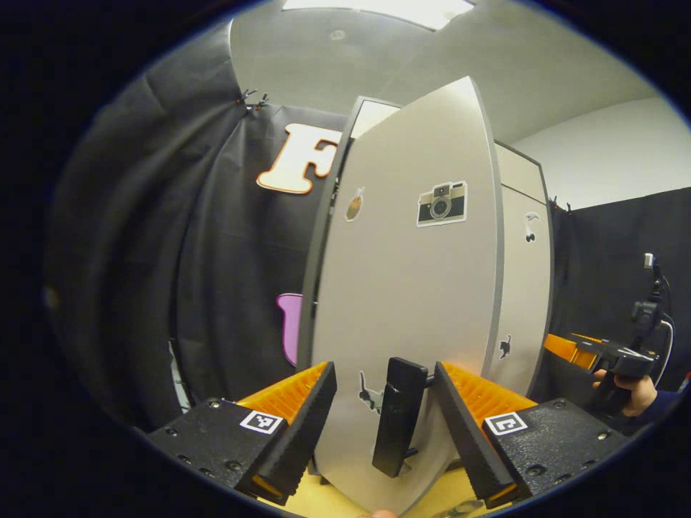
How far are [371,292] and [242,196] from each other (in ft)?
1.828

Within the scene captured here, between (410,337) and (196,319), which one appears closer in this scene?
(410,337)

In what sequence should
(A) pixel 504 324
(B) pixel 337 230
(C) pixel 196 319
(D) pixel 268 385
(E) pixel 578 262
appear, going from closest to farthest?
(B) pixel 337 230
(A) pixel 504 324
(C) pixel 196 319
(D) pixel 268 385
(E) pixel 578 262

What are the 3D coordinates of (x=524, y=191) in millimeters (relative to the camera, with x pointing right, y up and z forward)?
(395, 182, 382)

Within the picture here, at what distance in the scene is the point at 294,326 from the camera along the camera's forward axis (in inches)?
23.44

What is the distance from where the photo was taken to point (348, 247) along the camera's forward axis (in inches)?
10.07

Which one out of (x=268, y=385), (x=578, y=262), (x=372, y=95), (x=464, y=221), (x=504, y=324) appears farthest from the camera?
(x=372, y=95)

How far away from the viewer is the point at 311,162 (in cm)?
63.6

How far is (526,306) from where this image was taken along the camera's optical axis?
0.338m

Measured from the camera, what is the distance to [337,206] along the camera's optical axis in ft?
1.007

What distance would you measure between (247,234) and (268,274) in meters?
0.137

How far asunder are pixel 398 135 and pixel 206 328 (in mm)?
651

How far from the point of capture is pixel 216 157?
532mm

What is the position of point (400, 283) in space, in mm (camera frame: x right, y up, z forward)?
(44, -22, 178)

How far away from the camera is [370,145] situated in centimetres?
28.1

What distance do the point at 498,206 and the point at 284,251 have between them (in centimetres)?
55.8

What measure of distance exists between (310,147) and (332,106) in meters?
1.330

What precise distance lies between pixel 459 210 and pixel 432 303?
7.8 centimetres

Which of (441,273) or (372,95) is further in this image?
(372,95)

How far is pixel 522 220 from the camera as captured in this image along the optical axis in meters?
0.365

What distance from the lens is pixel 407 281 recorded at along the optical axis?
17.2 cm

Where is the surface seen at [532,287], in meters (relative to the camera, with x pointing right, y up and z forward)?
(0.368, -0.065, 0.344)

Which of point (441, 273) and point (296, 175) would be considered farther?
point (296, 175)
